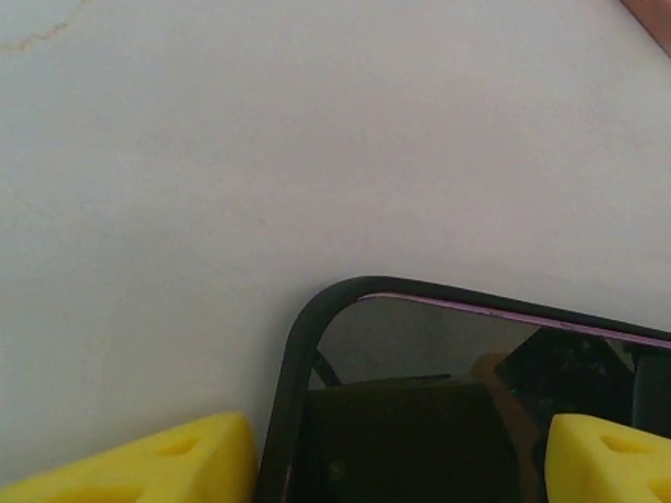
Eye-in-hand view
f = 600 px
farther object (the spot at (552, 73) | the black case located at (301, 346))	The spot at (552, 73)
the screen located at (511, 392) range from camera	10.1 centimeters
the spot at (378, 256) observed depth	10.8 centimeters
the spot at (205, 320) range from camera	9.8 centimeters
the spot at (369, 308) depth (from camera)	9.5 centimeters
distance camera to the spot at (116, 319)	9.4 centimeters
